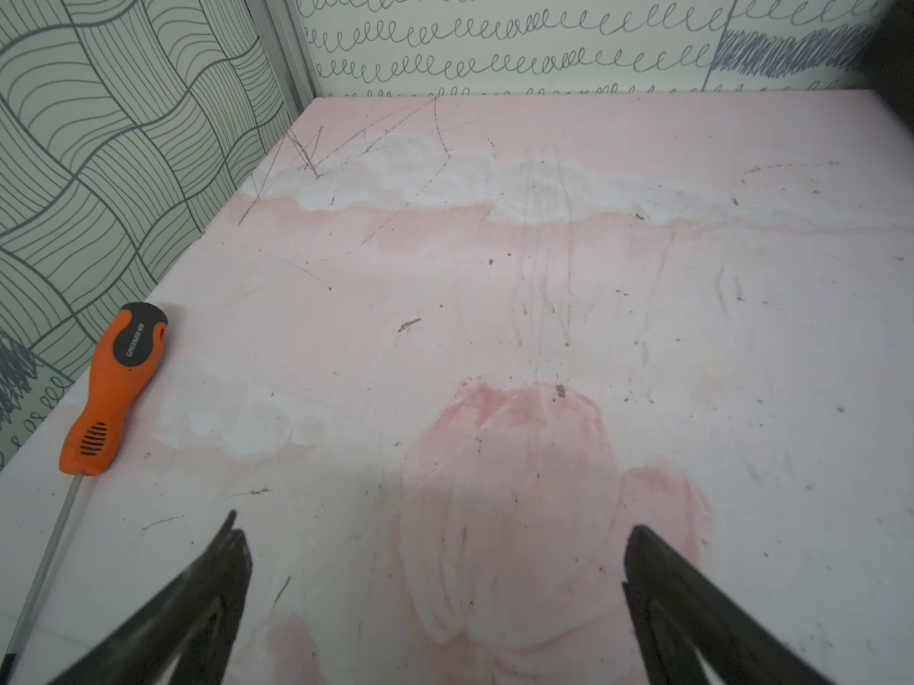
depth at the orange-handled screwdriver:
18.6 cm
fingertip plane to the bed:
no bed in view
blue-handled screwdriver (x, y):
no blue-handled screwdriver visible
